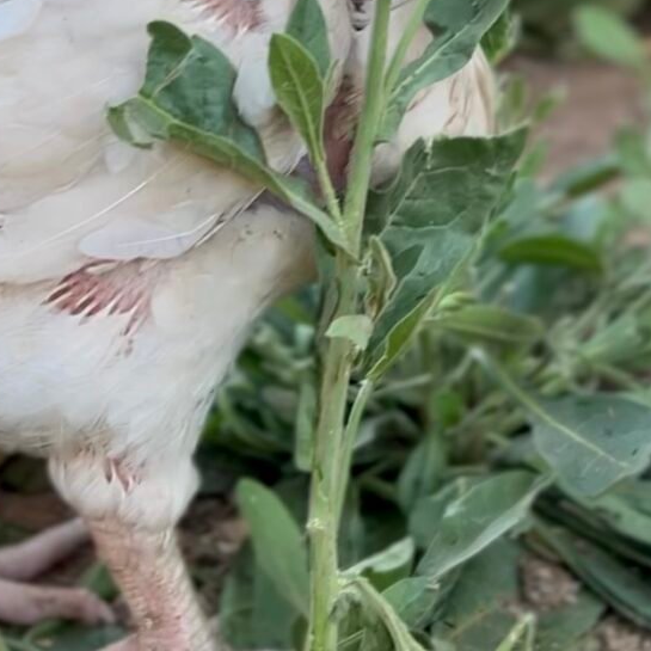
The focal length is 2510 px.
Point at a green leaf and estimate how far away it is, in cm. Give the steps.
Position in the image: (434, 223)
Opposite edges: (370, 369), (476, 137)
Apparent size = sqrt((476 - 370)^2 + (369 - 137)^2) = 255 px
Real size: about 6.5 cm
Distance from the camera = focal length * real size / apparent size = 2510 * 6.5 / 255 = 64.0 cm
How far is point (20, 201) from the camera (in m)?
0.652
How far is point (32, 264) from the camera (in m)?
0.650
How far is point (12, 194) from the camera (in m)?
0.651
